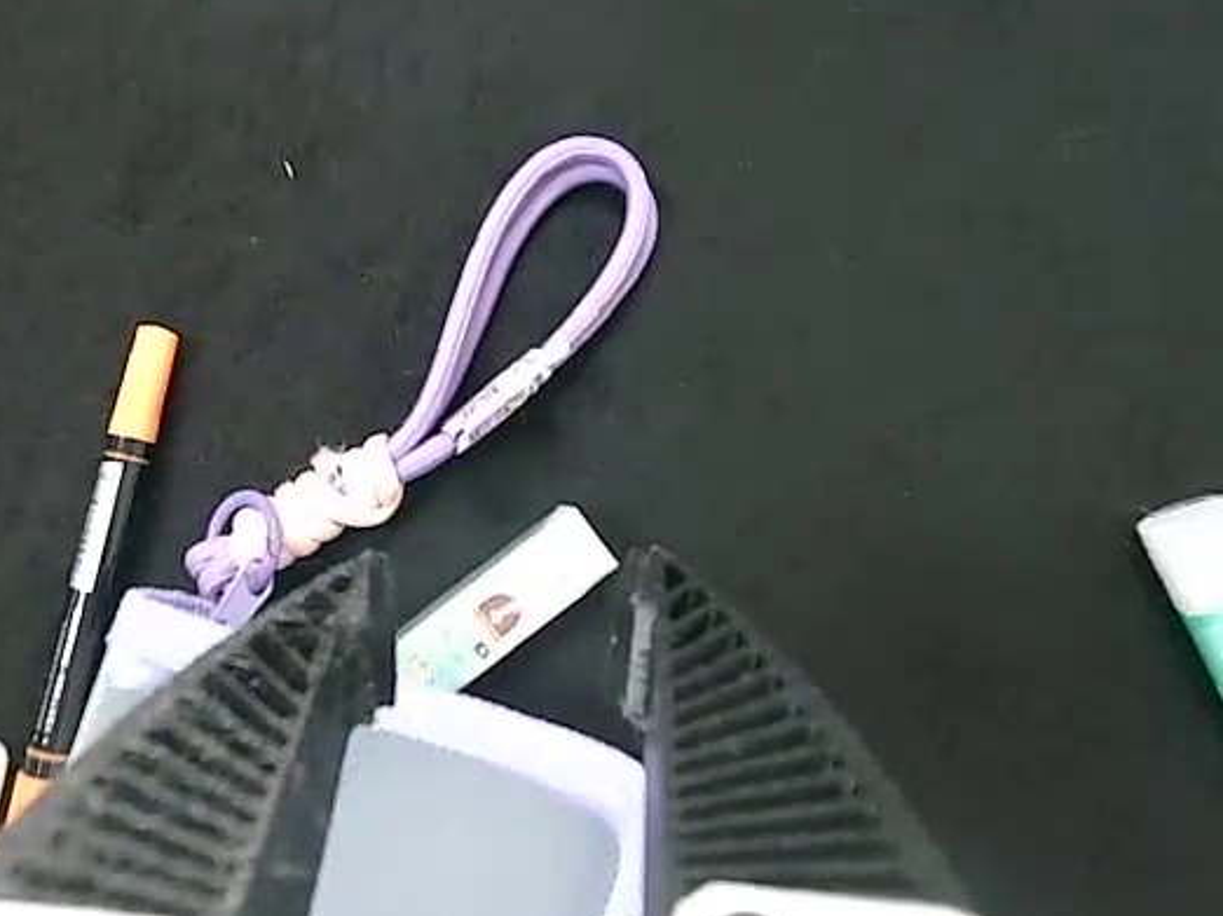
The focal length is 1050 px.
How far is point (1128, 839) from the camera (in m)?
0.24
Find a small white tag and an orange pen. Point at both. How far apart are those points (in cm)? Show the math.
Small white tag: at (558, 561), depth ≈ 22.8 cm
Orange pen: at (153, 354), depth ≈ 23.0 cm
Difference across the image ≈ 9.9 cm
Depth difference = 23.0 - 22.8 = 0.2 cm
Total distance = √(difference across the image² + depth difference²) = √(9.9² + 0.2²) = 9.9 cm
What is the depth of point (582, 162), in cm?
24.2
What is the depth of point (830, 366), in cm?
24.8
